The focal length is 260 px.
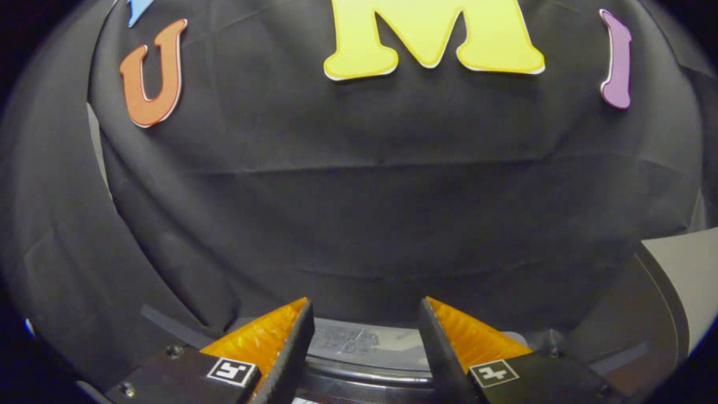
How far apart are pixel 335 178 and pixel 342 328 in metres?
0.305

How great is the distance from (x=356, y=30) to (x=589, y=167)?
541 millimetres

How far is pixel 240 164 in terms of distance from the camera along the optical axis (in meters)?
0.509

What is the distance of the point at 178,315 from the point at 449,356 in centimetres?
110.3

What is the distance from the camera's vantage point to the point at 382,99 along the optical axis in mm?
380

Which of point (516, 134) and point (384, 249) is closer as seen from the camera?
point (516, 134)

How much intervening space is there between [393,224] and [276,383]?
47.7 cm

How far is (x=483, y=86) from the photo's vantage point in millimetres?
334

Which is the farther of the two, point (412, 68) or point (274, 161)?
point (274, 161)

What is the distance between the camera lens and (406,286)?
64.8 centimetres

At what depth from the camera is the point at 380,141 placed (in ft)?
1.395

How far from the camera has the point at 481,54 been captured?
29.7 cm

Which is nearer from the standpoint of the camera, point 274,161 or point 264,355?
point 264,355

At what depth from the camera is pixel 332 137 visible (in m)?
0.438

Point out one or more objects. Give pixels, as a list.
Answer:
- washing machine (365, 372)

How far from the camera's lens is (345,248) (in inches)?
23.55

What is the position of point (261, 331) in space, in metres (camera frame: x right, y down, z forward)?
(-0.048, 0.071, 0.102)

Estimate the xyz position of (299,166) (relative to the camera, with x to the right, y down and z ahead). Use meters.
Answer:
(-0.117, -0.079, 0.486)
